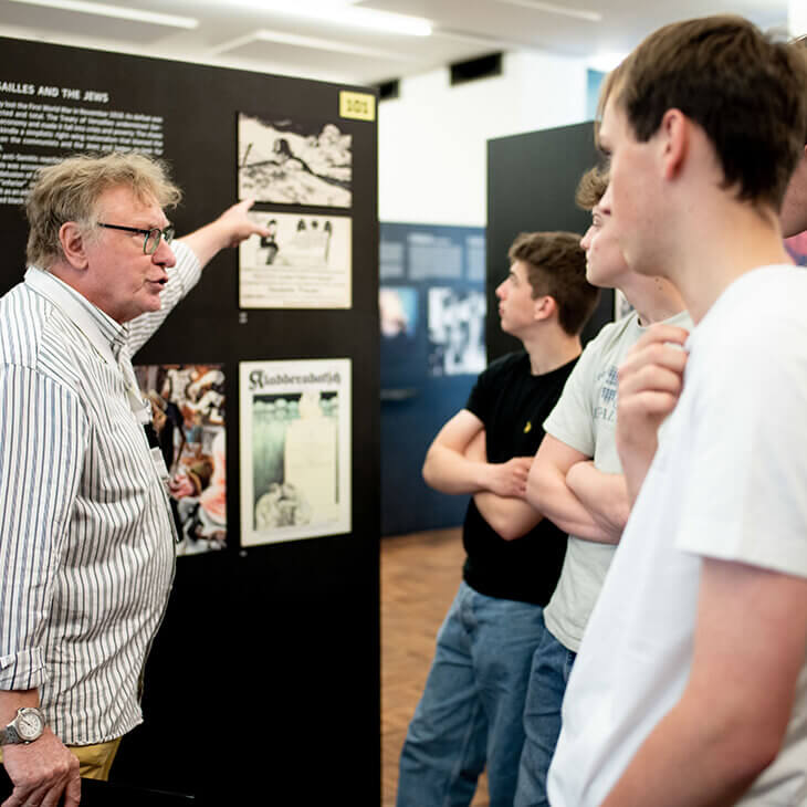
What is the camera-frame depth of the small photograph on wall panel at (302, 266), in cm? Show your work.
Edges: (238, 260), (352, 260)
Physical size across the view ≈ 33.2 cm
Size in pixels = 352 − 238 = 114 px
Focal length ≈ 990 px
Distance from the camera = focal length × physical size / size in pixels = 990 × 33.2 / 114 = 288.3 cm
